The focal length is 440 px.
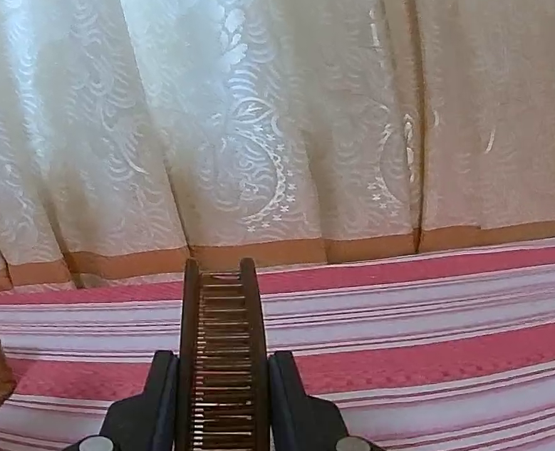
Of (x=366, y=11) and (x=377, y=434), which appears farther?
(x=366, y=11)

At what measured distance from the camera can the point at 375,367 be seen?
0.300m

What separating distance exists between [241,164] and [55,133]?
22.0 centimetres

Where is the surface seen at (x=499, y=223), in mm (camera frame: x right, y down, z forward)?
(282, -6, 503)

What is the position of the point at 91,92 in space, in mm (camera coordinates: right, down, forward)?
(-192, -143, 417)

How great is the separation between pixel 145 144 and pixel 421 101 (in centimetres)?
30.4

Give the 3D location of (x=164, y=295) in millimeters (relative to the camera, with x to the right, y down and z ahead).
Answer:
(-121, 76, 459)

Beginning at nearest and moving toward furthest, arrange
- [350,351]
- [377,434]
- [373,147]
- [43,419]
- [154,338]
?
[377,434]
[43,419]
[350,351]
[154,338]
[373,147]

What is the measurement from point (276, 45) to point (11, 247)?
39.2cm

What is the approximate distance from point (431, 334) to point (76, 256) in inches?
16.17

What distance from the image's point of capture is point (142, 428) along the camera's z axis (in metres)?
0.080

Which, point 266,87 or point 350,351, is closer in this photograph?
point 350,351

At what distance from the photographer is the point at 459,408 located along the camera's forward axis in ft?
0.798

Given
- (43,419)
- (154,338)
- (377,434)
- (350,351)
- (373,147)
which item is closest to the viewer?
(377,434)

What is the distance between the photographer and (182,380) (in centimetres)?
10.9

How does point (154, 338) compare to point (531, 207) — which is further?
point (531, 207)

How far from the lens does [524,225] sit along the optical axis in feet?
1.658

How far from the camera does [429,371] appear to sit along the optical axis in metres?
0.286

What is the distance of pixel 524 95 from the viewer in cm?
44.3

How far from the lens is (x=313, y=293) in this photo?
0.429 meters

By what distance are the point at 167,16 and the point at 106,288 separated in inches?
12.56

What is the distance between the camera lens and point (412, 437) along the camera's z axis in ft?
0.738

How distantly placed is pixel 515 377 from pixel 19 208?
52.7 centimetres
